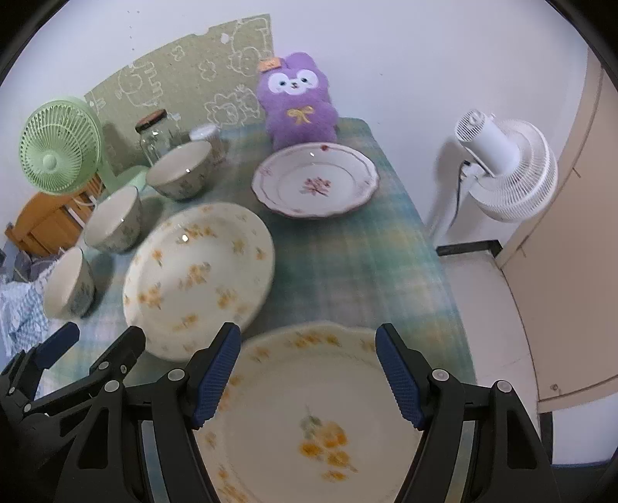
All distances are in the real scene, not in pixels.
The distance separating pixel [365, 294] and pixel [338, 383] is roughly 9.8 centimetres.
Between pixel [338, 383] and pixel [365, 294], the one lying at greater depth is pixel [365, 294].
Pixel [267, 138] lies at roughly 44.9 centimetres from the camera.
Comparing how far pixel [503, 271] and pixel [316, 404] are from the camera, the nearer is pixel [316, 404].
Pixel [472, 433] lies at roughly 14.9 centimetres from the camera.
